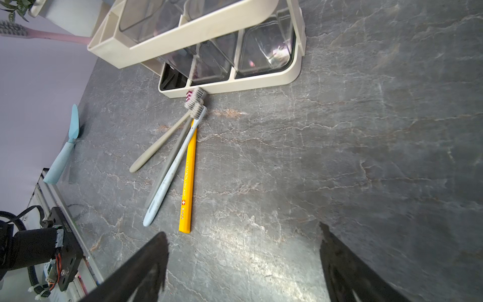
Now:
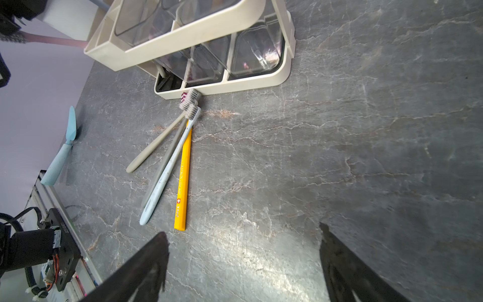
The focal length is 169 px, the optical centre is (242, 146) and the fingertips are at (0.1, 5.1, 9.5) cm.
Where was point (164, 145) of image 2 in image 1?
[168, 145]
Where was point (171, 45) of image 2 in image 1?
[176, 42]
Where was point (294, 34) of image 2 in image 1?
[305, 31]
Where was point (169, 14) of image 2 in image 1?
[177, 8]
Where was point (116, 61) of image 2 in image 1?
[120, 58]
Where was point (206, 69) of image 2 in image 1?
[212, 66]
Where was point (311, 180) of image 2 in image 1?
[323, 183]
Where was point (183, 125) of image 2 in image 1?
[187, 124]
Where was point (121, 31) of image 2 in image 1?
[126, 26]
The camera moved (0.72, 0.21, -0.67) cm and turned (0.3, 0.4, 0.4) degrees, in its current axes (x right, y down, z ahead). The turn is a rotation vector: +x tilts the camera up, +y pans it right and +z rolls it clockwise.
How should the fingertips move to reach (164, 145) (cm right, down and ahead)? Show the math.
Same point in image 1: (168, 145)
Lens distortion: small
Without the rotation = (168, 145) rotated by (-0.3, -0.4, -0.4) degrees = (167, 146)
Shift in x = 167 - 164 = 3 px, too small to triangulate
Depth ≈ 27.8 cm
Right of the camera = (x - centre x) · depth / focal length = (164 - 242) · 27.8 / 169 = -12.8 cm
Down from the camera = (y - centre y) · depth / focal length = (145 - 146) · 27.8 / 169 = -0.2 cm
From the fingertips = (right, down, depth) - fingertips = (-12.8, -0.2, 27.8) - (0.1, 5.1, 9.5) = (-12.9, -5.3, 18.3) cm
Is that point where the fingertips would close? no
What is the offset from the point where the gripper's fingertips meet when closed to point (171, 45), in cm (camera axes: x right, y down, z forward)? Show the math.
Same point in image 1: (176, 42)
Lens distortion: small
Without the rotation = (176, 42) rotated by (-0.3, -0.4, -0.4) degrees = (174, 43)
Shift in x = 174 - 171 = 3 px, too small to triangulate
Depth ≈ 16.3 cm
Right of the camera ≈ -6.9 cm
Down from the camera ≈ -9.1 cm
From the fingertips = (right, down, depth) - fingertips = (-6.9, -9.1, 16.3) - (0.1, 5.1, 9.5) = (-7.0, -14.2, 6.8) cm
Is that point where the fingertips would close? no
